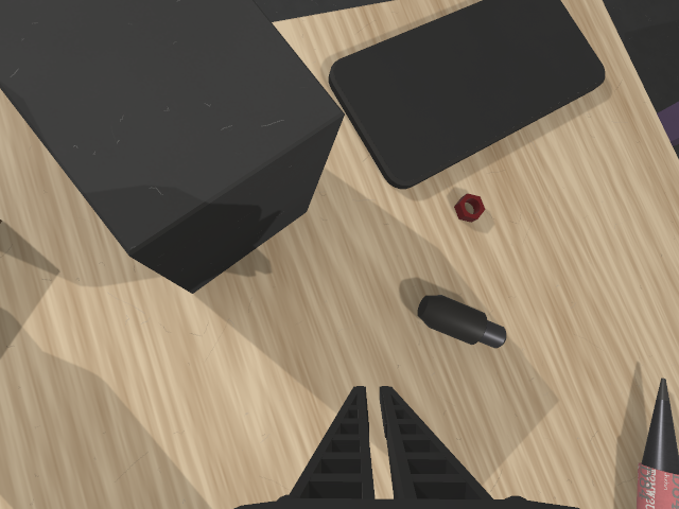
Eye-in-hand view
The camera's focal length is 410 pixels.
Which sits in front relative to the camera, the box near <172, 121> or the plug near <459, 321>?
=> Looks like the box.
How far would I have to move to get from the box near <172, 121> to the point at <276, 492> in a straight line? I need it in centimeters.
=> Around 15.7 cm, point to point.
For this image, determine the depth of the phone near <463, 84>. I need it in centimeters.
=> Its depth is about 22.7 cm.
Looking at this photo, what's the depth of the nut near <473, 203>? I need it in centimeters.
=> That's 22.0 cm.
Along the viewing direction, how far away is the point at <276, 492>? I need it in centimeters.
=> 17.8 cm from the camera.
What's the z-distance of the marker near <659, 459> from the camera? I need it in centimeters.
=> 20.1 cm, roughly.
